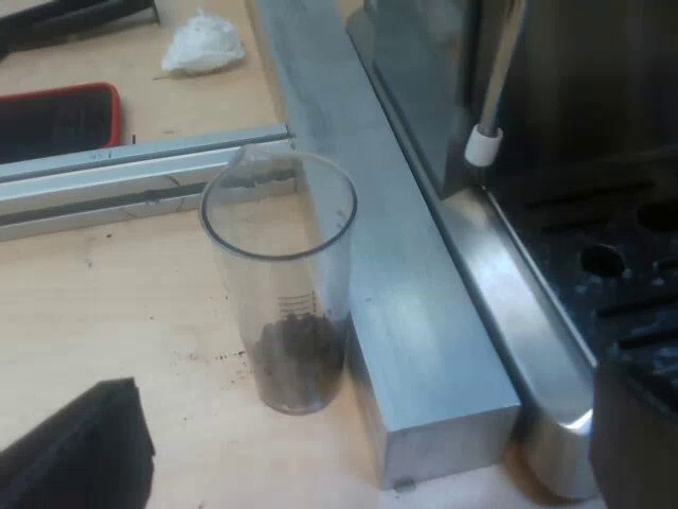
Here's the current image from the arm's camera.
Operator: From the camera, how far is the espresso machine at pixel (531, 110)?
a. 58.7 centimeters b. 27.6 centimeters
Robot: b.
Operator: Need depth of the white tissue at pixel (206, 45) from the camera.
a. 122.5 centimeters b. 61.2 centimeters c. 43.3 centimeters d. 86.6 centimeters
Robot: c.
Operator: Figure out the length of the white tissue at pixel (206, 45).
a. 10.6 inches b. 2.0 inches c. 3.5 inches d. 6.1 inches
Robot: b.
